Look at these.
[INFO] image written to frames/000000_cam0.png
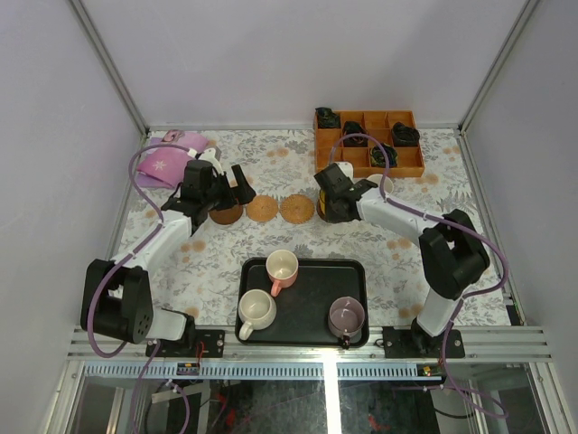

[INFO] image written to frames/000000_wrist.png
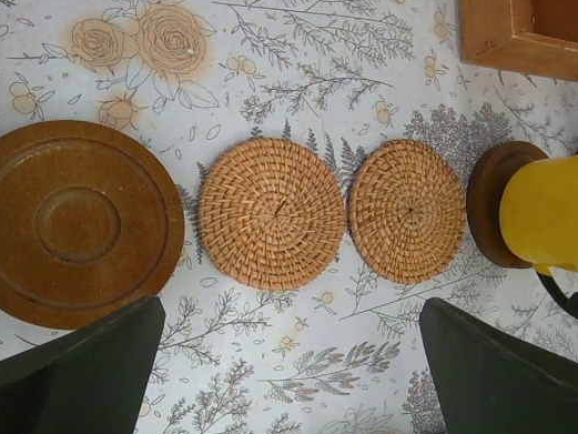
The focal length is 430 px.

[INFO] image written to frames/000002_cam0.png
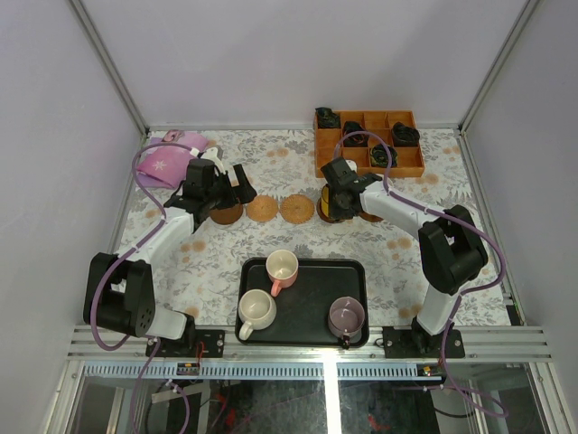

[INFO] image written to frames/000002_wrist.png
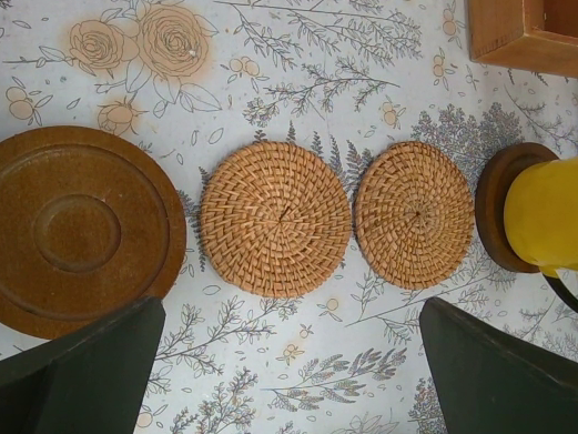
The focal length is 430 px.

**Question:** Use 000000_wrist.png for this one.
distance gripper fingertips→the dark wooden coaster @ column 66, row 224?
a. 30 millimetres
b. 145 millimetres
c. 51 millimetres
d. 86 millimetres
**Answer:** b

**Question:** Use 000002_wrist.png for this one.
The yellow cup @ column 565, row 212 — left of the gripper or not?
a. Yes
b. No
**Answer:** b

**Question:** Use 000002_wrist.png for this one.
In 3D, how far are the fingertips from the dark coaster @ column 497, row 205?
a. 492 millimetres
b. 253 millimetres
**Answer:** b

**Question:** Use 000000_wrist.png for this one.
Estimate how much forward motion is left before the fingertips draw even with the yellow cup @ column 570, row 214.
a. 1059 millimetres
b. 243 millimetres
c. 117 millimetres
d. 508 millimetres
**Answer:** c

